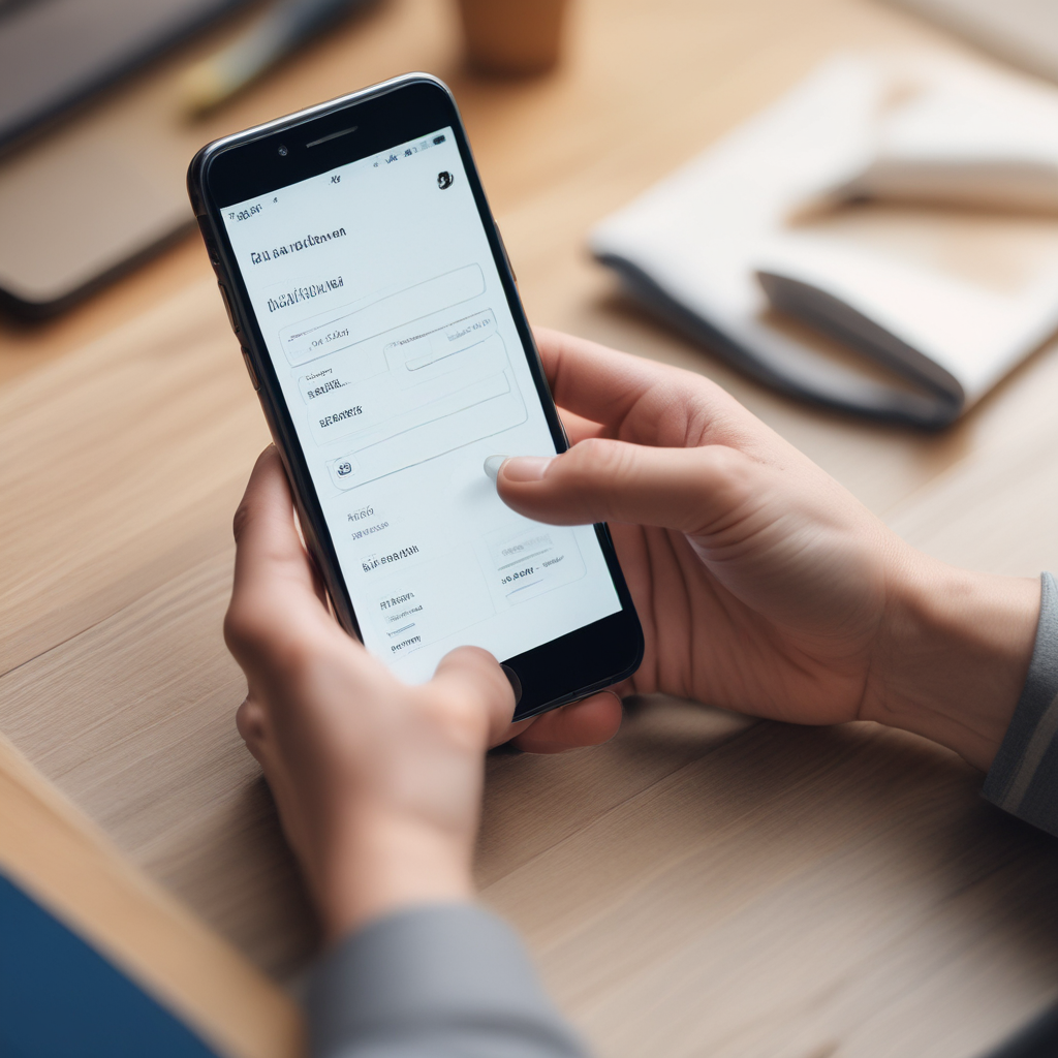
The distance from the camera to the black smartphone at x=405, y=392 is 324 mm.
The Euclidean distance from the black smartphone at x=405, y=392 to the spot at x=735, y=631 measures 89 mm.
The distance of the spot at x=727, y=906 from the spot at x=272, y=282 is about 154 mm.
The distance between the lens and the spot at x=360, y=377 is 321 mm.
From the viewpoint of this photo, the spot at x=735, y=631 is 339 mm away.
